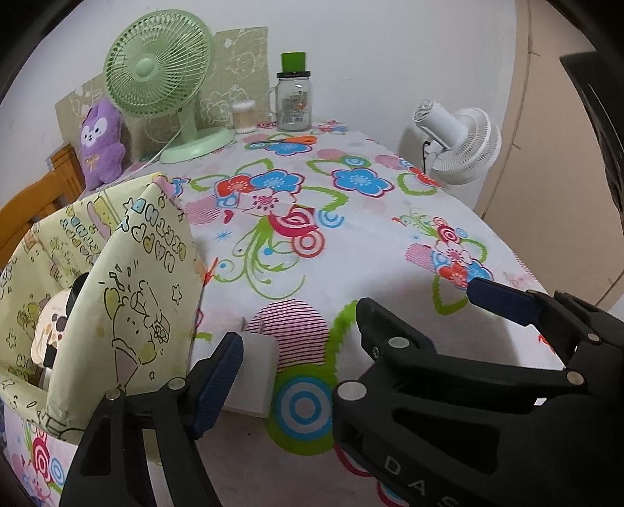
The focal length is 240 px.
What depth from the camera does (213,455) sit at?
101mm

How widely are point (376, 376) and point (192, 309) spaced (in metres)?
0.137

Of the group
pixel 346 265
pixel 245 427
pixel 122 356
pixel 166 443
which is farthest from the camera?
pixel 346 265

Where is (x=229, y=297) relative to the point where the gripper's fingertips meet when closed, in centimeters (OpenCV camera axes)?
(-6.5, -1.5, 4.6)

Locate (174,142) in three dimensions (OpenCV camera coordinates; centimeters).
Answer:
(-31.4, -29.2, 41.3)

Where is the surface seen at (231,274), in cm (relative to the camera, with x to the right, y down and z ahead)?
(-6.9, 0.2, 19.1)

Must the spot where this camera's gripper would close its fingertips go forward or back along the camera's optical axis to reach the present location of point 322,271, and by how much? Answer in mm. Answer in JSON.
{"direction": "forward", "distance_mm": 63}

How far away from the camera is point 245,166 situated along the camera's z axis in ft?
1.100

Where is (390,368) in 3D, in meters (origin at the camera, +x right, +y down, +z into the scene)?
(0.024, 0.030, 0.069)

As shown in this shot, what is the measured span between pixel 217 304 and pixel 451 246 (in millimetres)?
225

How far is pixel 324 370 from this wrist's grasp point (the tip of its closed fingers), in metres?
0.029

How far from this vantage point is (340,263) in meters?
0.200

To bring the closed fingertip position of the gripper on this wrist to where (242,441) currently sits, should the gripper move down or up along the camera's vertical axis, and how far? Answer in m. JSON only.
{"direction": "down", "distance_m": 0.063}

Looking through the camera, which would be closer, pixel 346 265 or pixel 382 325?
pixel 382 325

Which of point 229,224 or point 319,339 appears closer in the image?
point 319,339

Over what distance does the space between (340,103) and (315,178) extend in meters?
0.448

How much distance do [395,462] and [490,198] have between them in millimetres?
1341

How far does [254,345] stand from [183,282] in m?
0.064

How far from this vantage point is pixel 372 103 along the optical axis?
58.0 centimetres

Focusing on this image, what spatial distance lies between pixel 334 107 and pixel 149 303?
686 mm

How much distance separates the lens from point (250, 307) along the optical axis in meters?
0.171

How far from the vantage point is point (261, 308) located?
170mm

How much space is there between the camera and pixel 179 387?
0.226ft

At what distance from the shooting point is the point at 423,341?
0.244 feet

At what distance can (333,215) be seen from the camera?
243mm

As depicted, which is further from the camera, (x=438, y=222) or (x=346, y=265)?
(x=438, y=222)

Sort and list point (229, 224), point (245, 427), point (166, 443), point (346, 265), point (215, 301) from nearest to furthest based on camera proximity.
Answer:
1. point (166, 443)
2. point (245, 427)
3. point (215, 301)
4. point (346, 265)
5. point (229, 224)
